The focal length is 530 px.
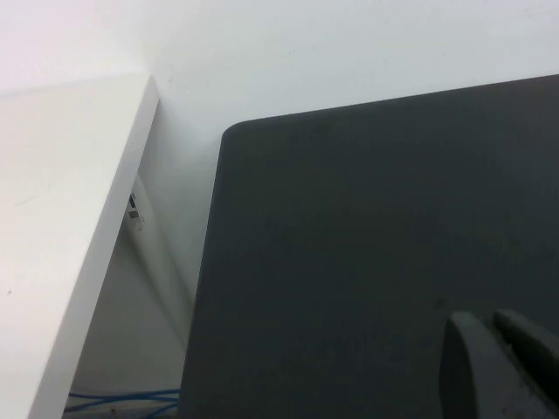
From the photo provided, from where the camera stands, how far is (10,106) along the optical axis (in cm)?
72.5

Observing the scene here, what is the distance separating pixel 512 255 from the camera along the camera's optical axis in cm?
46.4

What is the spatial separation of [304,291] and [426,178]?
20.1 centimetres

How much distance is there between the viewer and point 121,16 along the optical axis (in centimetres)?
63.4

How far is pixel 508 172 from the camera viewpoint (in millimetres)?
559

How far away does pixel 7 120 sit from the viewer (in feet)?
2.281

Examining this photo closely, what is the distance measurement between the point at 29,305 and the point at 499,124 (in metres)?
0.536

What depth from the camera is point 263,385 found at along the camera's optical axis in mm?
400

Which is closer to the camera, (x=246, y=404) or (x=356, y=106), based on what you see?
(x=246, y=404)

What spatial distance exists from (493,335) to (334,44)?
611mm

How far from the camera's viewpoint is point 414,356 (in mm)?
399

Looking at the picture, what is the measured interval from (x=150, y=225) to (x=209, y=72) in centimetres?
24.7

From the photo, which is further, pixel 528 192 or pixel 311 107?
pixel 311 107

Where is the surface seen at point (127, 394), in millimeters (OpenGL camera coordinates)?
(-308, -360, -1073)

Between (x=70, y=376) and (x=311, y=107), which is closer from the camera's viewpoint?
(x=70, y=376)

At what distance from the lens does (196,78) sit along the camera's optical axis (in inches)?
26.97

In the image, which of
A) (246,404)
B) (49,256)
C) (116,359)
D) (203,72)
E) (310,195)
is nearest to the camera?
(246,404)

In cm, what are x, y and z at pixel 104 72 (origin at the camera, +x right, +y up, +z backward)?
(-22.4, 18.1, -67.8)

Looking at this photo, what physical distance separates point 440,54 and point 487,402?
0.664 meters

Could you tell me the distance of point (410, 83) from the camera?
0.700 metres

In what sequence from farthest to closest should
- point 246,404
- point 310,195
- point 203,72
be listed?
point 203,72
point 310,195
point 246,404

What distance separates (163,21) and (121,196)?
0.229 metres

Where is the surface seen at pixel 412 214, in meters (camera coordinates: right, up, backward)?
(0.130, 0.001, -0.527)
